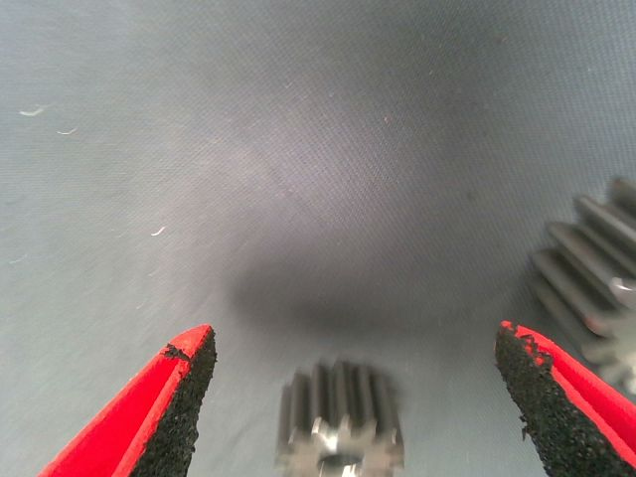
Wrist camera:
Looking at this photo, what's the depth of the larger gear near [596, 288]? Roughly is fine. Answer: Estimated at 9 cm.
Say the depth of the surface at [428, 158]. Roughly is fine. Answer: Somewhere near 10 cm.
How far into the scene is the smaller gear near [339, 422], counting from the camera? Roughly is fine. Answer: 11 cm.
